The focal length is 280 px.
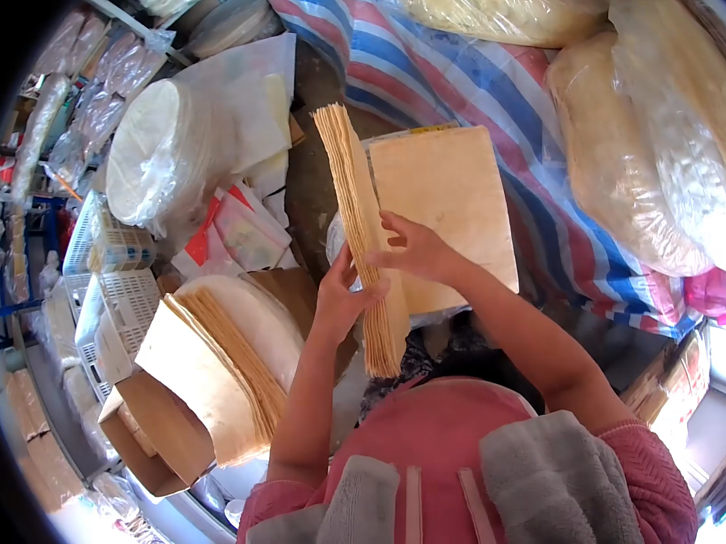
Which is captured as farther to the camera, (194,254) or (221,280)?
(194,254)

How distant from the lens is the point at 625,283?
521mm

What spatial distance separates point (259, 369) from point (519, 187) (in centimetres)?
97.4

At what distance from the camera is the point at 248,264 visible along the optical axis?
3.788 feet

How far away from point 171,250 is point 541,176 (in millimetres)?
1517

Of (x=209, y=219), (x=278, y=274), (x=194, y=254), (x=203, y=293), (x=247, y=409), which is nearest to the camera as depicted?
(x=247, y=409)

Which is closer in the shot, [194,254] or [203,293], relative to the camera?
[203,293]

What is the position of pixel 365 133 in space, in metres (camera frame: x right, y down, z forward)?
(-0.005, -0.717, 1.324)

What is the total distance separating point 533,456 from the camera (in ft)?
0.452

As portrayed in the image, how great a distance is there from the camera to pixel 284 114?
1.088m

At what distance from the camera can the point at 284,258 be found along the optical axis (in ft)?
3.671

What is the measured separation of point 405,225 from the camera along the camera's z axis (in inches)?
14.42

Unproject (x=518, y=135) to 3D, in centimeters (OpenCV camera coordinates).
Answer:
(38.8, -35.7, 57.6)

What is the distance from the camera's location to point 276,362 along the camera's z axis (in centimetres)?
64.8

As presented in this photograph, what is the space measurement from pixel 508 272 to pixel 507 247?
0.058 metres

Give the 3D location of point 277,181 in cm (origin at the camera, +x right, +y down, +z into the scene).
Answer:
(-37.9, -39.0, 113.8)

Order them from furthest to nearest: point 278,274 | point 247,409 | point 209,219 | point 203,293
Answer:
point 209,219, point 278,274, point 203,293, point 247,409

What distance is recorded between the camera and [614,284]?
0.554 metres

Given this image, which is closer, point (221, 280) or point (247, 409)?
point (247, 409)

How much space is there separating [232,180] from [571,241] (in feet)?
4.377

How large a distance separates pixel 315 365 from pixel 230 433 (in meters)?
0.489

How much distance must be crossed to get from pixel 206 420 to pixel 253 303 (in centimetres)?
40.2

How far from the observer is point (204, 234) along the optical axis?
43.92 inches
